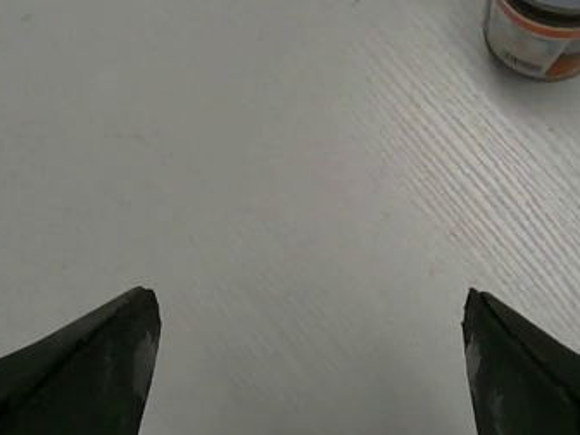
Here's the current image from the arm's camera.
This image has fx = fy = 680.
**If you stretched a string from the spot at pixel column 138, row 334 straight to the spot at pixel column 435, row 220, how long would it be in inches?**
Roughly 8.3 inches.

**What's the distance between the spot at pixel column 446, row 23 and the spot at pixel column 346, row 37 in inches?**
~2.0 inches

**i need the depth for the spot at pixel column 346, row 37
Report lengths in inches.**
About 13.7 inches from the camera.

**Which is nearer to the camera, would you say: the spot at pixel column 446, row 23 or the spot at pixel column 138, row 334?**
Pretty sure it's the spot at pixel column 138, row 334.

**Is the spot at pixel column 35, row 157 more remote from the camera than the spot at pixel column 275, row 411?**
Yes.

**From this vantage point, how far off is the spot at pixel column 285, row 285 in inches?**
Its depth is about 13.3 inches.

